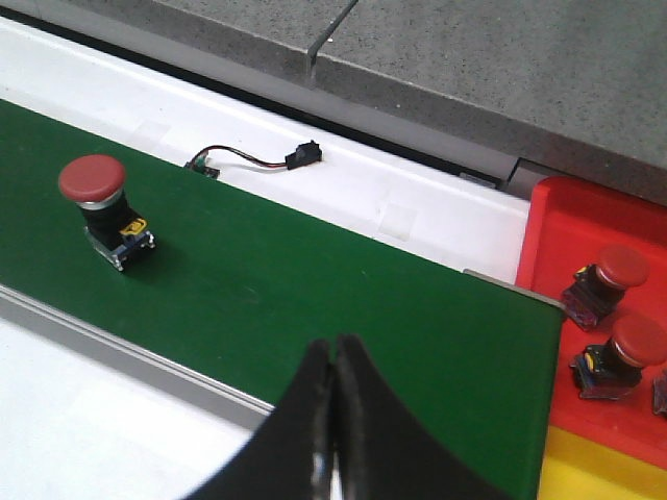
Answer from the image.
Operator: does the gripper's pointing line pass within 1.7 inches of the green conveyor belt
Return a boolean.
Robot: false
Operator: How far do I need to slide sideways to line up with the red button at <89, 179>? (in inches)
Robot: 5.7 inches to the left
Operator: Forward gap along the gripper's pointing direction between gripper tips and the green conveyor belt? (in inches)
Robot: roughly 9.2 inches
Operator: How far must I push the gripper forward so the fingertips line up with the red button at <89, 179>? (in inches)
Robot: roughly 7.6 inches
